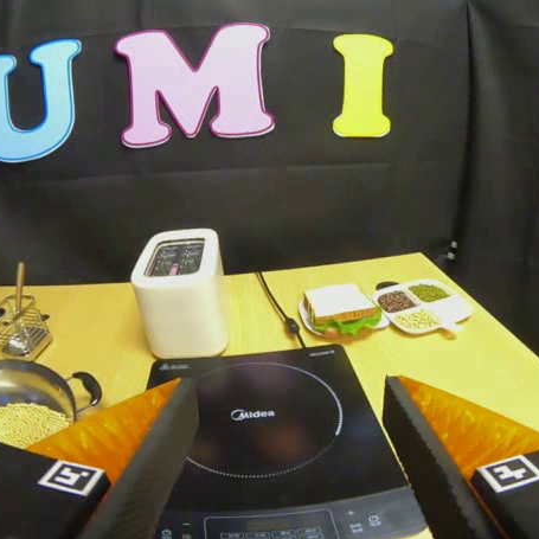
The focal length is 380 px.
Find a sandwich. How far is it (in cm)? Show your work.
Position in the image: (341, 310)
Opposite edges: (307, 310), (380, 310)
Apparent size = 380 - 307 = 73 px
Physical size ≈ 12.1 cm
Depth = focal length × physical size / apparent size = 380 × 12.1 / 73 = 63.0 cm
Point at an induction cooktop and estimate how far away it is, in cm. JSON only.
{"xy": [289, 491], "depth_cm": 26.7}
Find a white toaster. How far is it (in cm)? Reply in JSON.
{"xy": [178, 269], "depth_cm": 56.1}
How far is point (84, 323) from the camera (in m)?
0.663
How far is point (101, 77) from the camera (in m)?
0.772
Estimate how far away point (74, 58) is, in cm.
73.5
